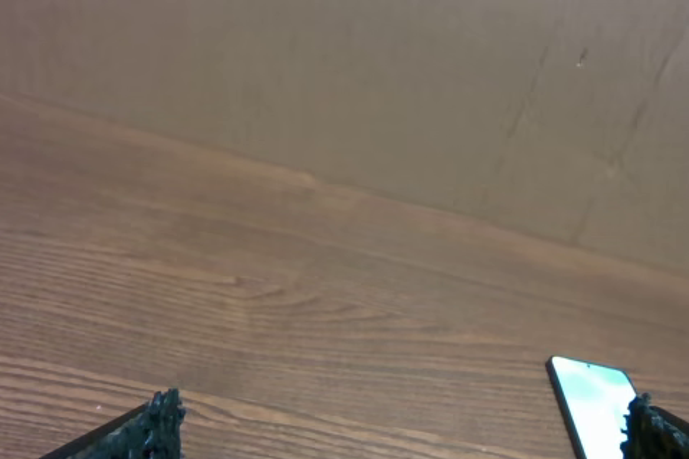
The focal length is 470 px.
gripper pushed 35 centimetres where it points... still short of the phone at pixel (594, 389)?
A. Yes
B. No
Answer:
B
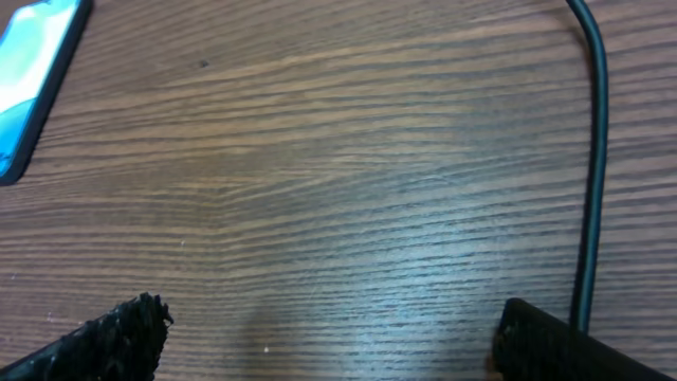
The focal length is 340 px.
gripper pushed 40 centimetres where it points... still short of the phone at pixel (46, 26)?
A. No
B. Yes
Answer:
A
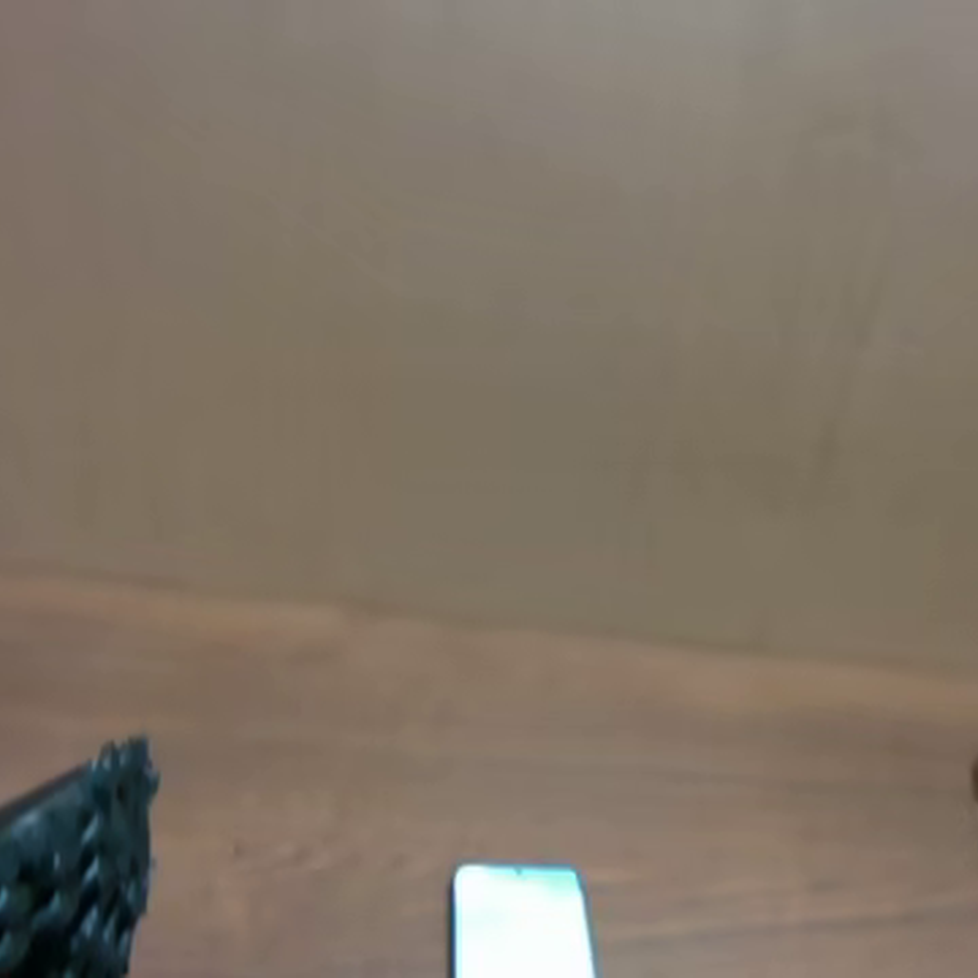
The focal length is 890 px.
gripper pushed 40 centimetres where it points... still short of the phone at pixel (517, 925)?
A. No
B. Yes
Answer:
A
